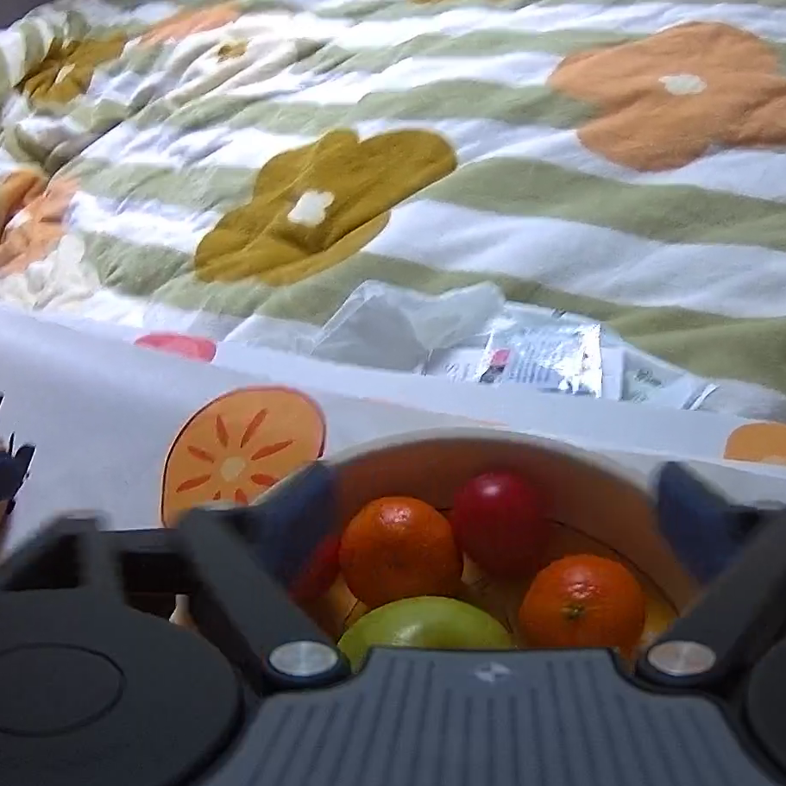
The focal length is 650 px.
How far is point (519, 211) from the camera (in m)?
0.563
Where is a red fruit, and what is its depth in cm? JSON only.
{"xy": [503, 515], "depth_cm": 18.7}
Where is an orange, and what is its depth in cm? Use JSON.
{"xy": [399, 550], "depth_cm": 18.4}
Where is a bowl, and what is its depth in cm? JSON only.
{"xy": [395, 463], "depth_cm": 20.5}
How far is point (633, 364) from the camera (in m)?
0.429
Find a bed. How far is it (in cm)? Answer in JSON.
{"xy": [568, 179], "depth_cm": 57.7}
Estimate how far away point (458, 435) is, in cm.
20.3
